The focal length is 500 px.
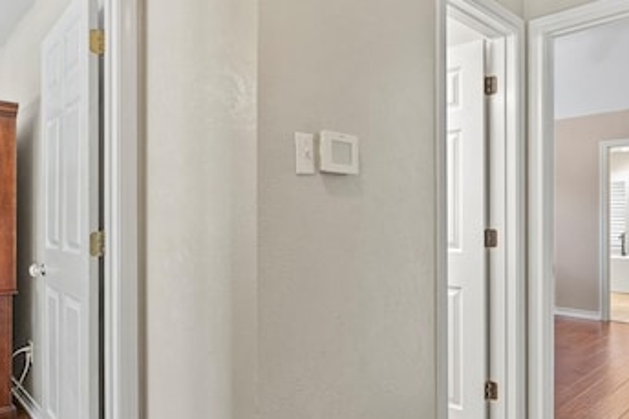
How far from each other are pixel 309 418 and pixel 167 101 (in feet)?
3.73

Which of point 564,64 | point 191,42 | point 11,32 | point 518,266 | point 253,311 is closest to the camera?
point 253,311

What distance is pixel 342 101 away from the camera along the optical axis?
1.60 m

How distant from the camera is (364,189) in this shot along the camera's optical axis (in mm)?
1661

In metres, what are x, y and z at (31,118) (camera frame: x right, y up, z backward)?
(-1.78, 0.57, -3.12)

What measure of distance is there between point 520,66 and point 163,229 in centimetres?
187

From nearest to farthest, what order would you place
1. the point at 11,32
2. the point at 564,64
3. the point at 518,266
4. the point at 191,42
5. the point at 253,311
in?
the point at 253,311
the point at 191,42
the point at 518,266
the point at 11,32
the point at 564,64

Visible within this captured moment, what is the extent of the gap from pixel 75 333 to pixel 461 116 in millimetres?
2096

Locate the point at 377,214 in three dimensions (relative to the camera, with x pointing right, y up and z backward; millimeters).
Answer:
(211, -21, -1710)

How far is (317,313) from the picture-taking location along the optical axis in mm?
1497

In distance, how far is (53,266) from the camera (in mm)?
2310

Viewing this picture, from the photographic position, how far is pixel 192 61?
1609 mm

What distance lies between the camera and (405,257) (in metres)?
1.82

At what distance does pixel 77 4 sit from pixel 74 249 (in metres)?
0.99

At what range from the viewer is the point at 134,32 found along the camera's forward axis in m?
1.86

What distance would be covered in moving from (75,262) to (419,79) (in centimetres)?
153

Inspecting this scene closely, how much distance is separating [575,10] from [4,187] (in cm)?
322

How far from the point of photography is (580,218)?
6.48 m

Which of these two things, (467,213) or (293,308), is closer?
(293,308)

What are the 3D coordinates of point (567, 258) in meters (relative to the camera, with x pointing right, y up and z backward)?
(3.23, -0.64, -6.55)

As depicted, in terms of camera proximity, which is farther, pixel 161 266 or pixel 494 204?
pixel 494 204

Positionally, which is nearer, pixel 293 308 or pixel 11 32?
pixel 293 308

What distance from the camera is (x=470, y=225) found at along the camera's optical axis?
102 inches
